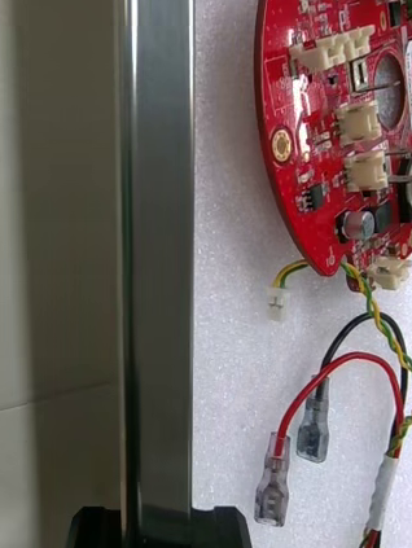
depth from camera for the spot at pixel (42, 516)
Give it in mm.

106

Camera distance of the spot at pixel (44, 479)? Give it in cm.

10.6

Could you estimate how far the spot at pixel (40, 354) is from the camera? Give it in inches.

4.0

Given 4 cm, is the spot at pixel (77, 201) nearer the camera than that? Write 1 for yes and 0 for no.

0

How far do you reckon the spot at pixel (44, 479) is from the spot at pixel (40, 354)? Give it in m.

0.028

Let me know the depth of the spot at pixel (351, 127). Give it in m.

0.144

